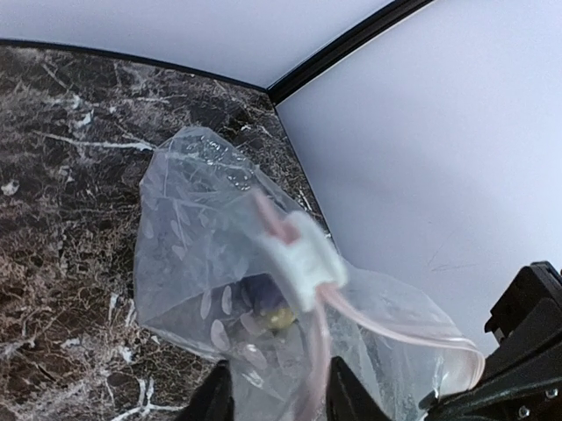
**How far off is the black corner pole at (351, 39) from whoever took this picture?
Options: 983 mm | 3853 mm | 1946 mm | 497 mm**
497 mm

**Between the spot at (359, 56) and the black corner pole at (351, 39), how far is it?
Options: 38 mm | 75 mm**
38 mm

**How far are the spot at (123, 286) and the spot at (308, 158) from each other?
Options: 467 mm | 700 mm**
467 mm

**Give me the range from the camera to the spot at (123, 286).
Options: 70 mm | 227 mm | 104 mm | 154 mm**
227 mm

